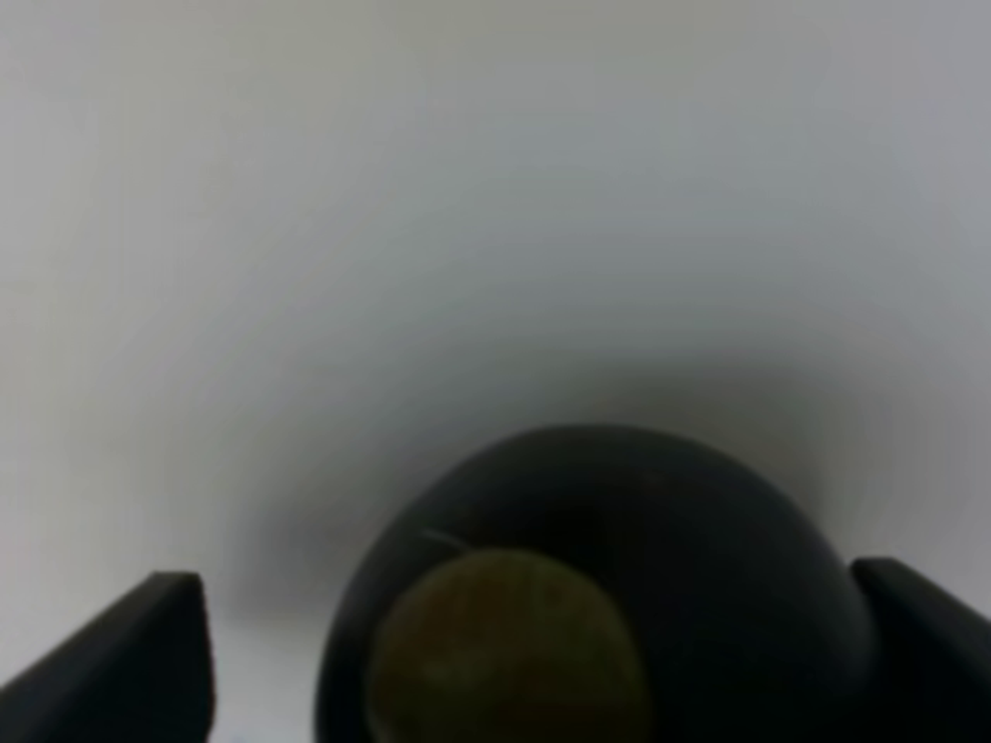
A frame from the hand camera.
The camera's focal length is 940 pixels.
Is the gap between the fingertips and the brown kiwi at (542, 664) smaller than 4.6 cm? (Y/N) Y
